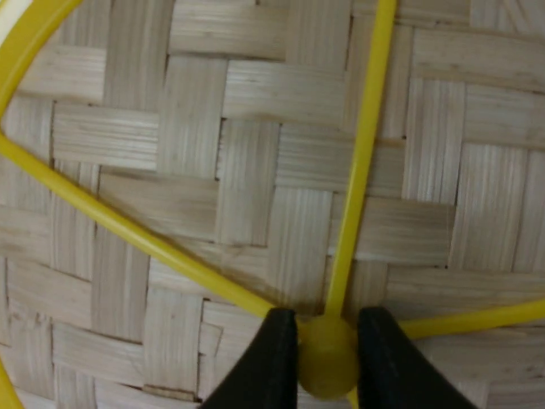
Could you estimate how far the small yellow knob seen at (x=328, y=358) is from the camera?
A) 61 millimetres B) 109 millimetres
B
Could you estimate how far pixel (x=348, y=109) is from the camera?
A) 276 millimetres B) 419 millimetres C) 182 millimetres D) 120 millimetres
D
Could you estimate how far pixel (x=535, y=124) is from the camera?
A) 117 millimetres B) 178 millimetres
A
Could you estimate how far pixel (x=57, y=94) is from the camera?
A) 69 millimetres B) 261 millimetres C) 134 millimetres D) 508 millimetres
C
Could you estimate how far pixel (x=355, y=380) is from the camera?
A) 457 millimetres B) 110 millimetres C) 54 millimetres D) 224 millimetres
B
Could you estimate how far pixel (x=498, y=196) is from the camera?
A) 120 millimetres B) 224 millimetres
A
